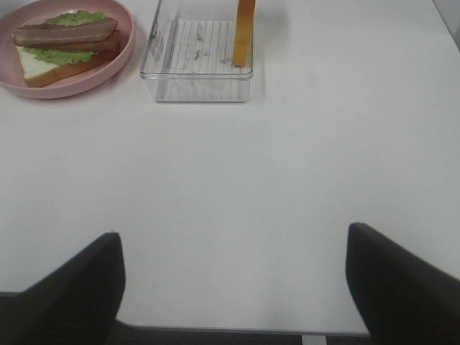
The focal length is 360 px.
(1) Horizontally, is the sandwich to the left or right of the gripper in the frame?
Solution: Left
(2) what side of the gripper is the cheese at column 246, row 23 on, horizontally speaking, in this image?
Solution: Right
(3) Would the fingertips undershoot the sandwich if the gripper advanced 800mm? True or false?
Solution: False
